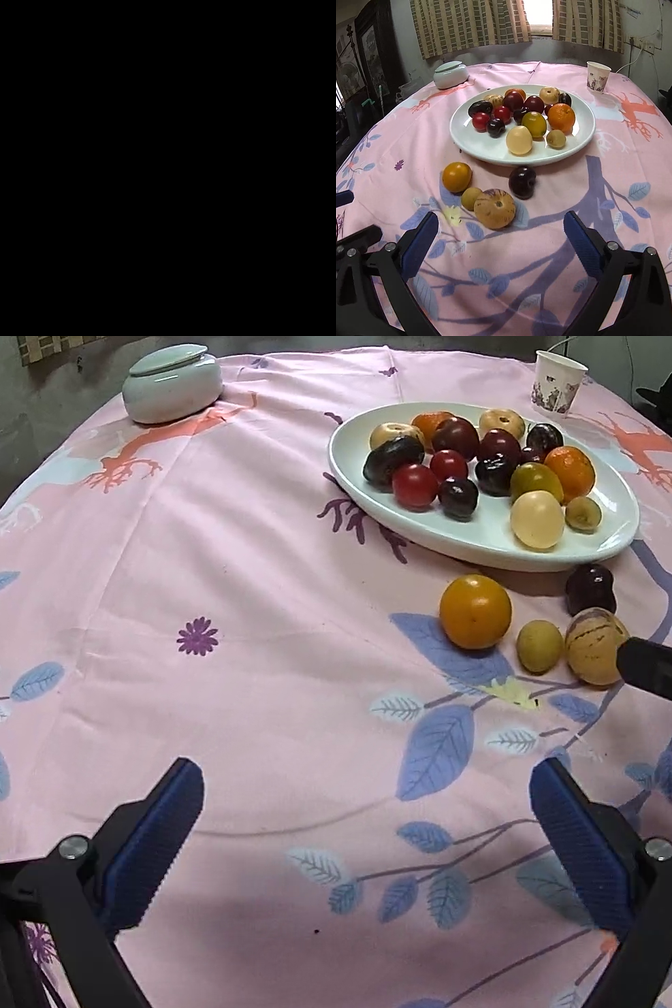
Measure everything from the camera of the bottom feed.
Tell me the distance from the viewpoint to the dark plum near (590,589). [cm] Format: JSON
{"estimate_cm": 22.2}
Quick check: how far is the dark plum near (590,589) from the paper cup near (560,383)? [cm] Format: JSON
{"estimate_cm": 37.5}
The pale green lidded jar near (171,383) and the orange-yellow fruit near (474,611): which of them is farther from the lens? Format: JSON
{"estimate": "pale green lidded jar"}
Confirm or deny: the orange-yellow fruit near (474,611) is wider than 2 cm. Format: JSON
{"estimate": true}
